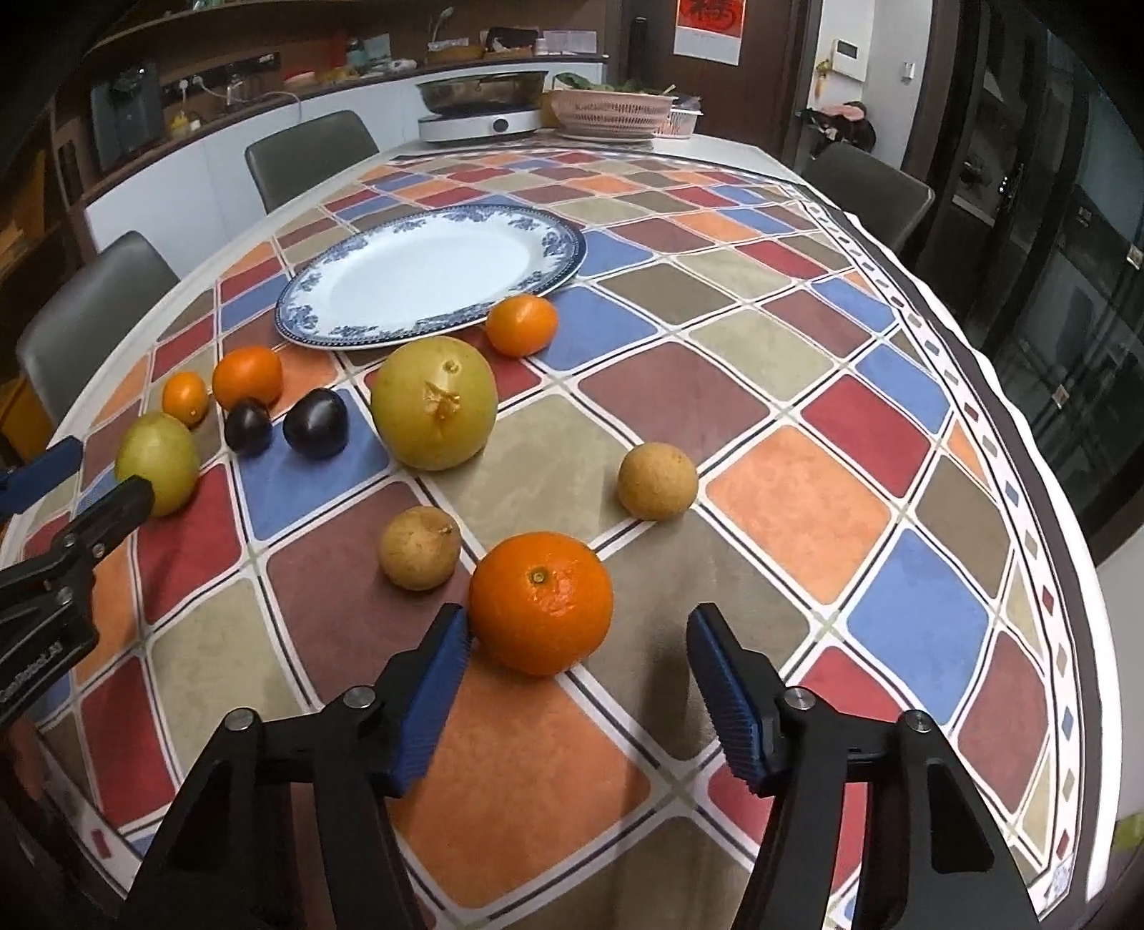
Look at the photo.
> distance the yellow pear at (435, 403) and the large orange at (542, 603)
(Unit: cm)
7.3
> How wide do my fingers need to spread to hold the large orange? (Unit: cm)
3.9
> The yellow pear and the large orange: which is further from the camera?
yellow pear
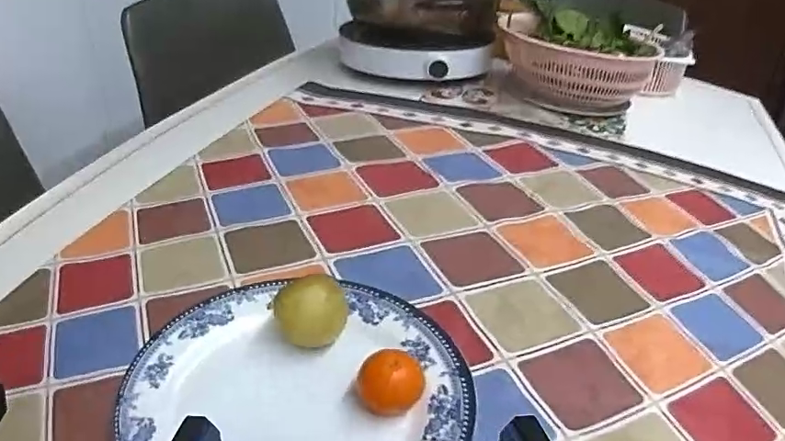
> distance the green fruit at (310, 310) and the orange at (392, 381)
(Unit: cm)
7.3
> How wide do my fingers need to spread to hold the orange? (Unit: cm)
4.0
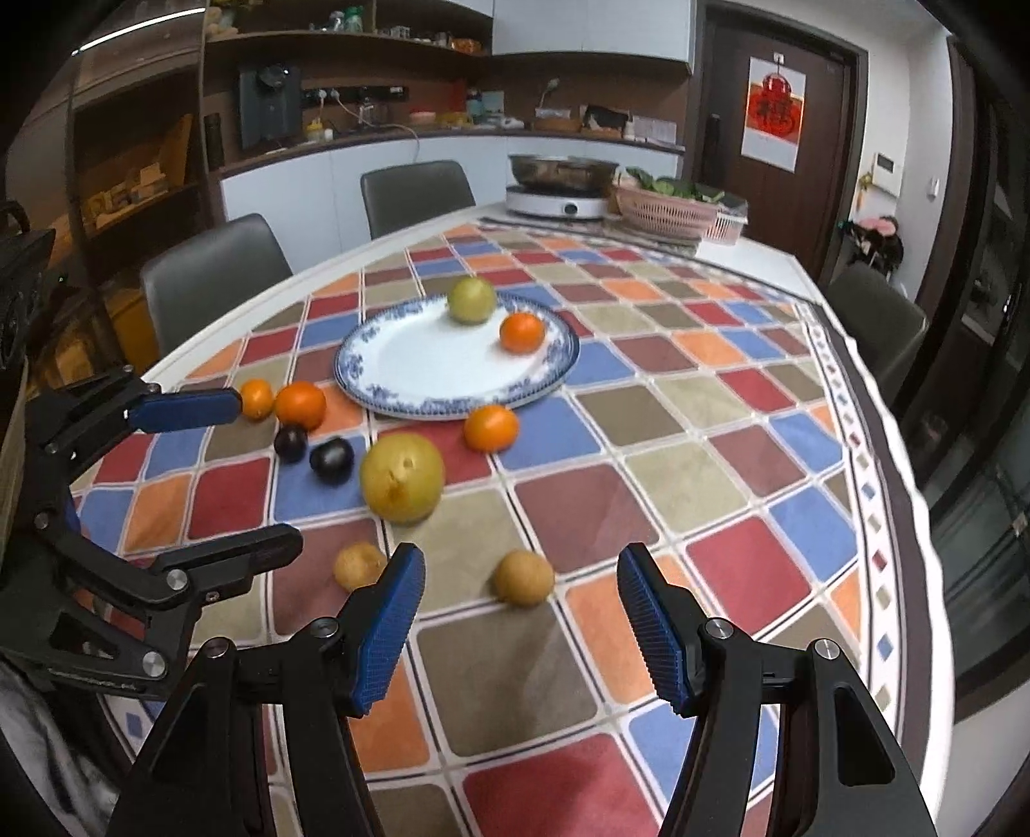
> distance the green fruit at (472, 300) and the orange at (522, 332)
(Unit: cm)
7.2
